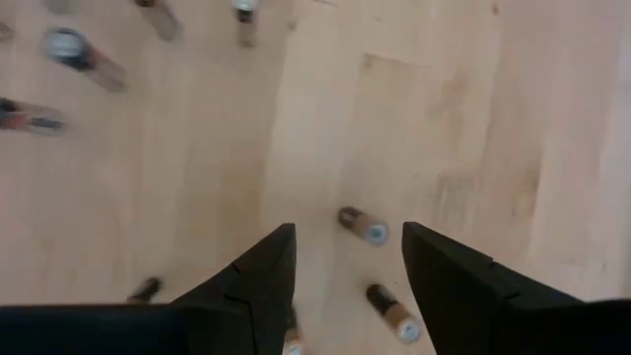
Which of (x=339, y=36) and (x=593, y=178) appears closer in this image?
(x=339, y=36)

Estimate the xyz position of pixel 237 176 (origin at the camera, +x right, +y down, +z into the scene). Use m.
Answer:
(-0.045, -0.002, 0.177)

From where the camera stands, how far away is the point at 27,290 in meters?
0.161

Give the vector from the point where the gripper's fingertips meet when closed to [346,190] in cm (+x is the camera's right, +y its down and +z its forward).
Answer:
(0.6, -1.2, 7.8)

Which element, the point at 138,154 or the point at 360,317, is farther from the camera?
the point at 360,317

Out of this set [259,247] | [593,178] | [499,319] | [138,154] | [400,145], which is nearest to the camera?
[499,319]

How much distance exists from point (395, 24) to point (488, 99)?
75mm

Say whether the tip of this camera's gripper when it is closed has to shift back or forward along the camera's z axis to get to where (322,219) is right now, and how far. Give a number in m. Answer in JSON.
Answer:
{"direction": "forward", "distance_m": 0.077}

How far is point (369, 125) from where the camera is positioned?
0.617 feet

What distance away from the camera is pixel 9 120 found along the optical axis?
0.138 meters

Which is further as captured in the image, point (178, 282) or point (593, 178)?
point (593, 178)

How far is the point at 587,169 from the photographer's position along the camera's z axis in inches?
8.48

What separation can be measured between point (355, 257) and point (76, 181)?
15.6cm

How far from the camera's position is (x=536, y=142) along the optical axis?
20.8cm

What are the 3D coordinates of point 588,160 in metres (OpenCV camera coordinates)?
(0.183, -0.013, 0.215)

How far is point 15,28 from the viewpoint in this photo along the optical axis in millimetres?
155

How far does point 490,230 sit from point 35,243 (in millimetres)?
259

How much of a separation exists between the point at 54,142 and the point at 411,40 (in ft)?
0.663

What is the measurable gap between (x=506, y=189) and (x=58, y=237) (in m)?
0.260

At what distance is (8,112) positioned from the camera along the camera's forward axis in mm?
136

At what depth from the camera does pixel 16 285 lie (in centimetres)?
16.0

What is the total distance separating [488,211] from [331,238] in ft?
0.341

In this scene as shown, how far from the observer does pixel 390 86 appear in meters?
0.189

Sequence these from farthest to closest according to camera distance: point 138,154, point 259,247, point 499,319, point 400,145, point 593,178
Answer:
point 593,178 → point 400,145 → point 138,154 → point 259,247 → point 499,319

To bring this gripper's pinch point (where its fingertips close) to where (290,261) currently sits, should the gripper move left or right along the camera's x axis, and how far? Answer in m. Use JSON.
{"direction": "left", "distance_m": 0.019}

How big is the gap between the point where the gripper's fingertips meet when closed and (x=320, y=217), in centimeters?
7.7

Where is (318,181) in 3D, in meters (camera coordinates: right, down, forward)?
(0.000, 0.002, 0.185)
